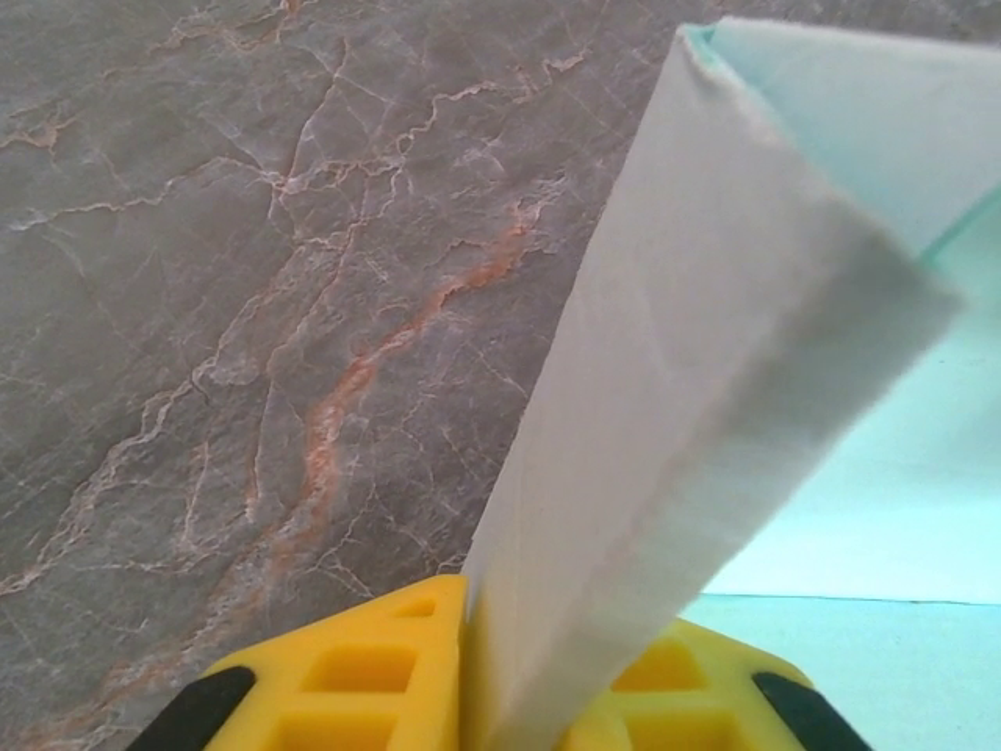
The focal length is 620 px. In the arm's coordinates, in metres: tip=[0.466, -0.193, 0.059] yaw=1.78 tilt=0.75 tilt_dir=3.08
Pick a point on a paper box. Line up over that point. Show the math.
Paper box: pixel (704, 391)
Spot straight below the gripper: (455, 585)
Offset right in the image ≈ -0.001 m
Offset up in the image ≈ 0.019 m
Image right, in the arm's axes = (cos(yaw), sin(yaw)) = (cos(1.78), sin(1.78)) = (-0.208, 0.978)
Image up, in the arm's axes = (-sin(yaw), cos(yaw)) = (-0.978, -0.208)
Move = offset right × image right + offset up × image up = -0.001 × (-0.208, 0.978) + 0.019 × (-0.978, -0.208) = (-0.018, -0.005) m
Goal = tip + move = (0.466, -0.193) + (-0.018, -0.005) = (0.448, -0.198) m
Length of the move = √((-0.018)² + (-0.005)²) = 0.019 m
Already lined up (within 0.02 m)? 0.019 < 0.02, so yes
